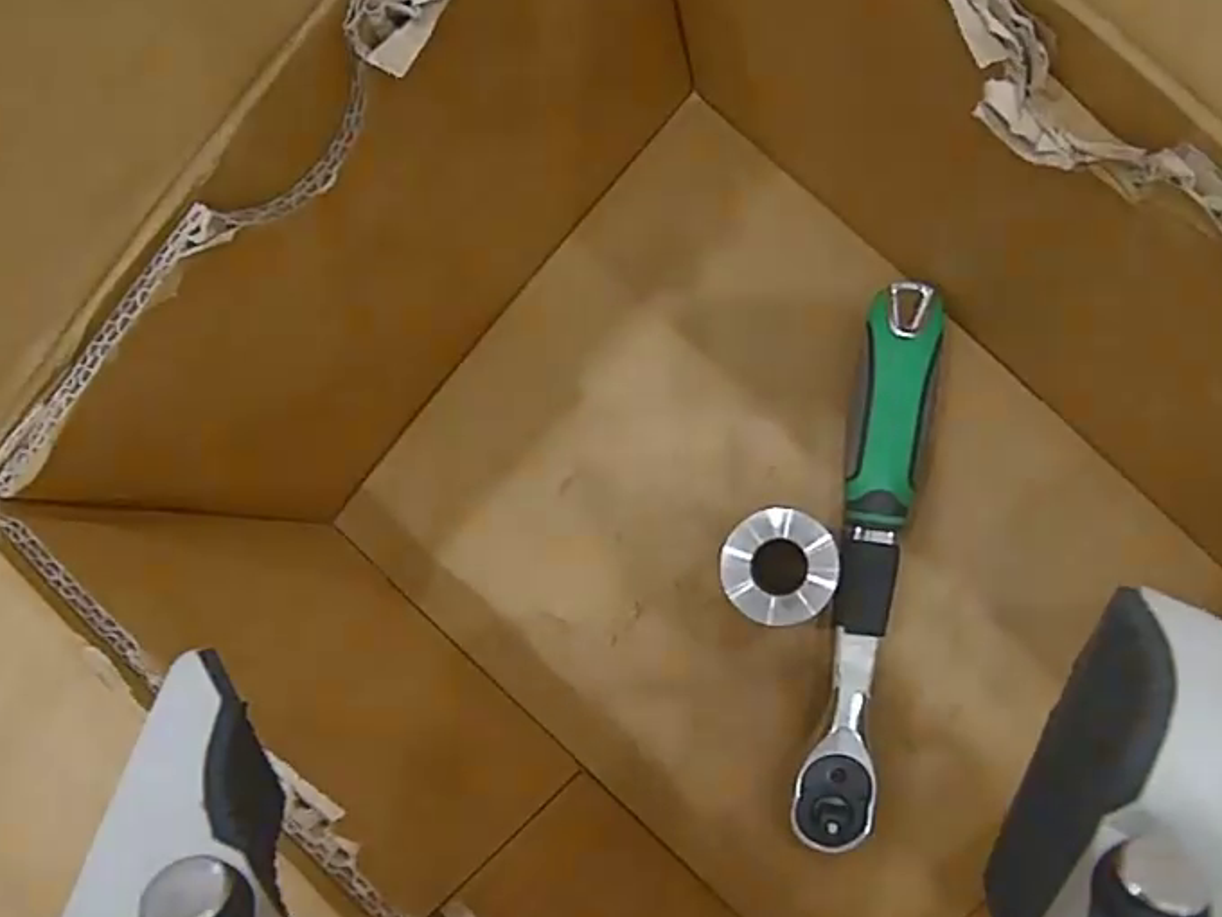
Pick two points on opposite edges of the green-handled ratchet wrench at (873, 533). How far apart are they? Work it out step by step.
Actual span ~ 20.6 cm
Endpoints: (827, 853), (910, 282)
Span in the image = sqrt((910 - 827)**2 + (853 - 282)**2) = 577 px
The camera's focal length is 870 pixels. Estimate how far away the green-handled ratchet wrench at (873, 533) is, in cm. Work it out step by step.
Distance = focal length * actual span / span in the image = 870 * 20.6 / 577 = 31.1 cm
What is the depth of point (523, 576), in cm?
34.1
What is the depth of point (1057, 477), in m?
0.313
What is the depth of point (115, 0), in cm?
16.4
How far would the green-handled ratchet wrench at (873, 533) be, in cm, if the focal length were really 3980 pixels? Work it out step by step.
Distance = focal length * actual span / span in the image = 3980 * 20.6 / 577 = 142.1 cm
